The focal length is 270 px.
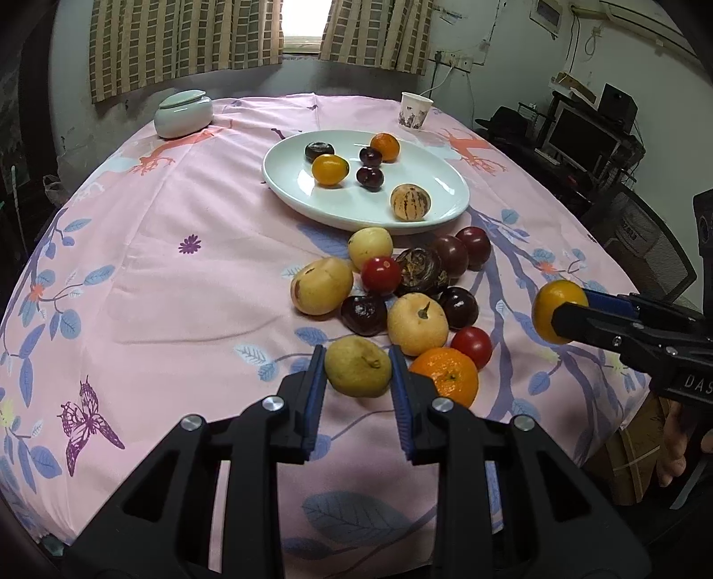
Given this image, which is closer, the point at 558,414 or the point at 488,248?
the point at 558,414

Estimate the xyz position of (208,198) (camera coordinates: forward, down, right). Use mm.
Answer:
(280, -99, -176)

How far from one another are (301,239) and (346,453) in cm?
18.6

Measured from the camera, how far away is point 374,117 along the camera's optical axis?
0.56 meters

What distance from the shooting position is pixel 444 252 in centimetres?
22.4

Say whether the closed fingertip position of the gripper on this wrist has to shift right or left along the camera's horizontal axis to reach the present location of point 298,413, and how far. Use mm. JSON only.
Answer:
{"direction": "left", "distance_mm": 18}

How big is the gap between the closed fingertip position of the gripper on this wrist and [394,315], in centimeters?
5.8

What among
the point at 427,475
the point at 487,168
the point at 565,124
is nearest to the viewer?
the point at 427,475

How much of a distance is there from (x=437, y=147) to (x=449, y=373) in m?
0.48

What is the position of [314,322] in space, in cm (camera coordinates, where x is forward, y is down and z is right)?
(19.2, 2.8, -3.0)

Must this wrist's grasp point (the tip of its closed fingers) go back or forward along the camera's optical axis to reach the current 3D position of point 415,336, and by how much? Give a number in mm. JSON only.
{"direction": "forward", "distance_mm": 40}

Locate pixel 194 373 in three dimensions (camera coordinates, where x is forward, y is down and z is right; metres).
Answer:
(0.152, 0.061, -0.108)

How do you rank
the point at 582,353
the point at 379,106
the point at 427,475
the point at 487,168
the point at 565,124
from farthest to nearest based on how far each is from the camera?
1. the point at 565,124
2. the point at 379,106
3. the point at 487,168
4. the point at 582,353
5. the point at 427,475

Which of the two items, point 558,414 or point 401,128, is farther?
point 401,128

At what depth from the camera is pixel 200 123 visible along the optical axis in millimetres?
436

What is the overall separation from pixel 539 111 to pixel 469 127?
1.682 ft

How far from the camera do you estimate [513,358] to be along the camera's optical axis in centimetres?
19.0

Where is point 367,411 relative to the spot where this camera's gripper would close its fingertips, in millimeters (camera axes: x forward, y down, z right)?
(23, 44, 7)

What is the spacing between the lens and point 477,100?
1.15m

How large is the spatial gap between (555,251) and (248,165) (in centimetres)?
44.1

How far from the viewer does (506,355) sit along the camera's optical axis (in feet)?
0.63

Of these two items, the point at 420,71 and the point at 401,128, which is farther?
the point at 420,71

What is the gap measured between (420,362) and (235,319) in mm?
131

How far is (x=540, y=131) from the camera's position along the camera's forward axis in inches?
46.44

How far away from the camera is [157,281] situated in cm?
19.5

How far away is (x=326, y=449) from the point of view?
0.437ft

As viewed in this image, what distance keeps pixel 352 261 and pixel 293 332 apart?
0.254ft
